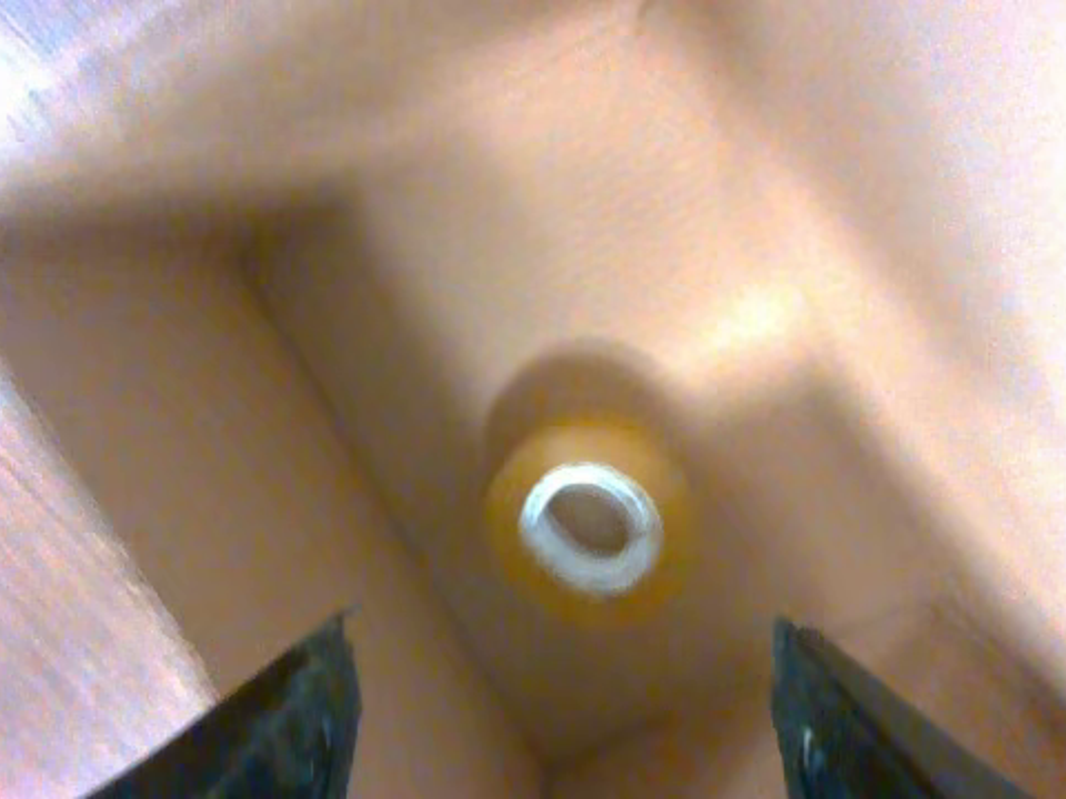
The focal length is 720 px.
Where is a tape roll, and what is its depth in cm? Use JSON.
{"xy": [598, 575], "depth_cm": 20.6}
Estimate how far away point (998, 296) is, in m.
0.192
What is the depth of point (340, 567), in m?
0.172
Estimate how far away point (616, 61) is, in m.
0.185
